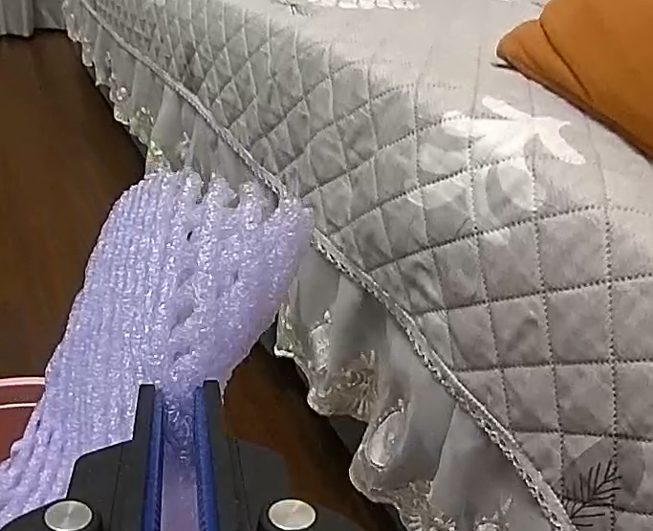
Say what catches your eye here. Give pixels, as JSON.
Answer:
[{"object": "purple foam net", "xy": [187, 294]}]

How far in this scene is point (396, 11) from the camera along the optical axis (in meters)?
0.533

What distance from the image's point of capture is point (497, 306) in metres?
0.307

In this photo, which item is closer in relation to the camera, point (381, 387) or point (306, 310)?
point (381, 387)

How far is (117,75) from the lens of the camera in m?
0.970

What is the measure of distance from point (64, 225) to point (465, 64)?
0.746 m

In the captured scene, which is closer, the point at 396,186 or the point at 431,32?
the point at 396,186

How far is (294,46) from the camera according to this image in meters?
0.453

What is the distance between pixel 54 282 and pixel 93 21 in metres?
0.625

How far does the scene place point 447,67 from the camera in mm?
389

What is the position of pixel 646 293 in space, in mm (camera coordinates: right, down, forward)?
(146, 12, 236)

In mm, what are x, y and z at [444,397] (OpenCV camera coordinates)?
(75, 80, 354)

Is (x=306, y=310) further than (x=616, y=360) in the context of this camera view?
Yes

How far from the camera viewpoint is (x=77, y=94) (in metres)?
1.379

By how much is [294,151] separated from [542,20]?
8.86 inches

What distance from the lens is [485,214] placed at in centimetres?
30.9

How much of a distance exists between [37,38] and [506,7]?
1.759m

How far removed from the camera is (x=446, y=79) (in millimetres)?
366
